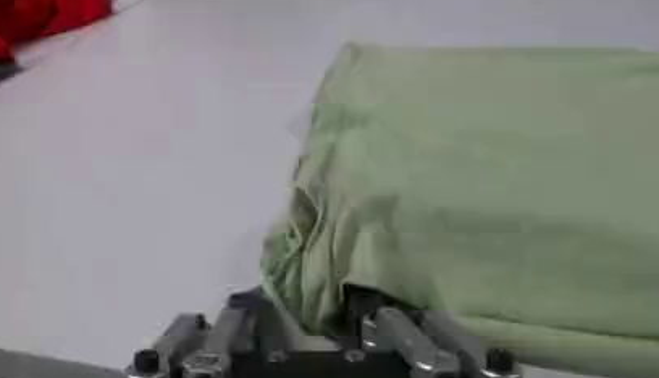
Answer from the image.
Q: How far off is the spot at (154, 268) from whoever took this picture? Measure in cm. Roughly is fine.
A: I'd estimate 23 cm.
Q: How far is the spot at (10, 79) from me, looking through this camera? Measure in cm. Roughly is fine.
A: Approximately 40 cm.
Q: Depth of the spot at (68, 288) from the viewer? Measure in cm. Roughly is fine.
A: 22 cm from the camera.
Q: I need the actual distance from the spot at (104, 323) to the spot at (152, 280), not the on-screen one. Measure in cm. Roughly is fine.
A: Estimated: 3 cm.
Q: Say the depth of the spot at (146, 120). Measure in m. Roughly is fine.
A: Its depth is about 0.33 m.
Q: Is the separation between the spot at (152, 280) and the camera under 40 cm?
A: Yes
